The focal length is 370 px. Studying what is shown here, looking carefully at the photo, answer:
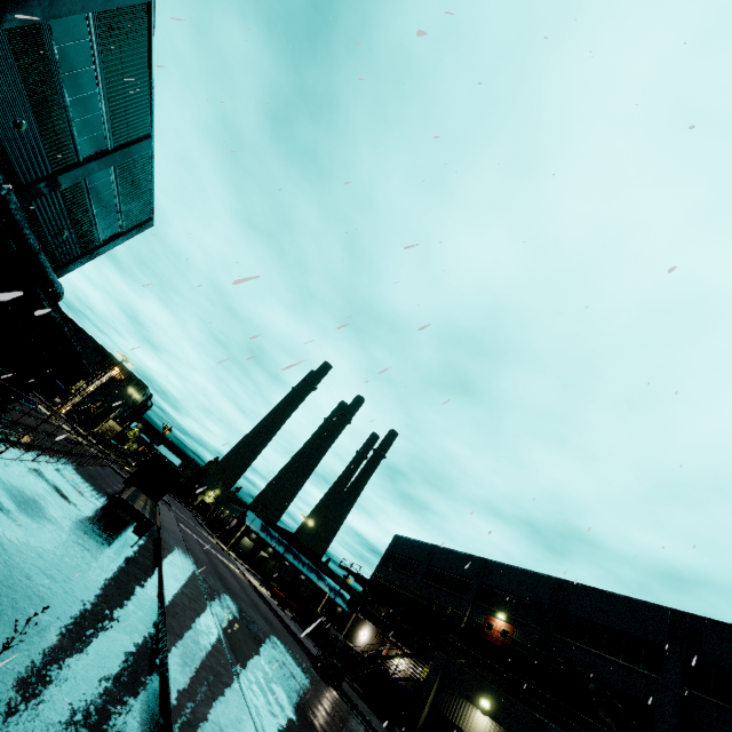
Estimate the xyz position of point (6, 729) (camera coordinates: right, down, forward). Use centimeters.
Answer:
(-438, 442, 445)

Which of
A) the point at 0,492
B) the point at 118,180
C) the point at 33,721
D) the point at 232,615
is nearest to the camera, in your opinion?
the point at 33,721

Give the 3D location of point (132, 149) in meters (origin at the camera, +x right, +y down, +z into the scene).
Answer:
(-12.86, -11.92, 20.12)

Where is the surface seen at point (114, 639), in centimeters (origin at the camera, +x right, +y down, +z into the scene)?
(-573, 626, 836)

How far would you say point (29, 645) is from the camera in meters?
6.07

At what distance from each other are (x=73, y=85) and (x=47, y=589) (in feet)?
62.0

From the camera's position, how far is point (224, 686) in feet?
29.8

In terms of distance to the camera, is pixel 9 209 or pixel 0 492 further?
pixel 9 209

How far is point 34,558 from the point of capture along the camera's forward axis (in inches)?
353

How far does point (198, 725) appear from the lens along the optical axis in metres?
6.59

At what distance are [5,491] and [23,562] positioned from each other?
385 centimetres

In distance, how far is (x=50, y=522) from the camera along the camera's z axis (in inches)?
477

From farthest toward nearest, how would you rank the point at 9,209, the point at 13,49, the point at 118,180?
the point at 118,180 > the point at 9,209 > the point at 13,49

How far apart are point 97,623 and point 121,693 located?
235 cm

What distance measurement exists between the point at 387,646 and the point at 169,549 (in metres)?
27.5

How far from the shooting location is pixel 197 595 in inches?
626

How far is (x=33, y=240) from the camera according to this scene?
18.0m

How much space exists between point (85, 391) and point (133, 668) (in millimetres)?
48903

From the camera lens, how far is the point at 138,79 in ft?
56.6

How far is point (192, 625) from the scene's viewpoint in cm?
1163

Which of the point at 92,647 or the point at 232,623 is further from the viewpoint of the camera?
the point at 232,623

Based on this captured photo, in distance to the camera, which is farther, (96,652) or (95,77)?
(95,77)

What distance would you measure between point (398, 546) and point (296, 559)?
40922mm
